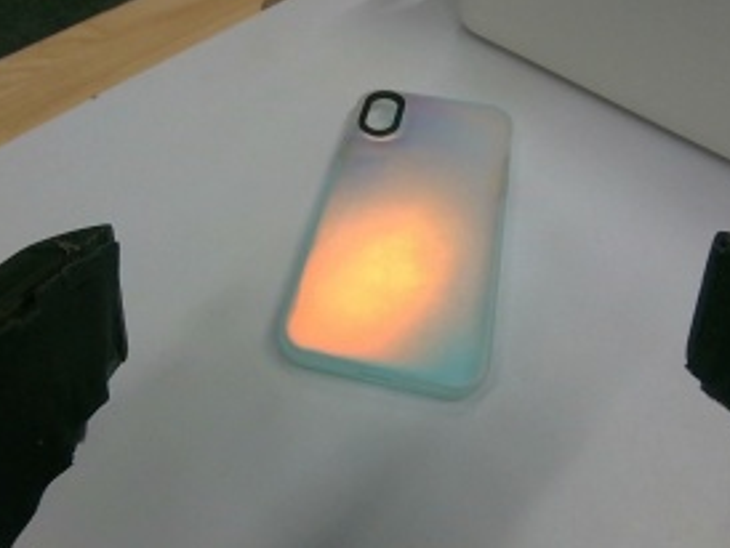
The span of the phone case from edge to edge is 0.08 meters.
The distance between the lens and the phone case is 0.22 meters.
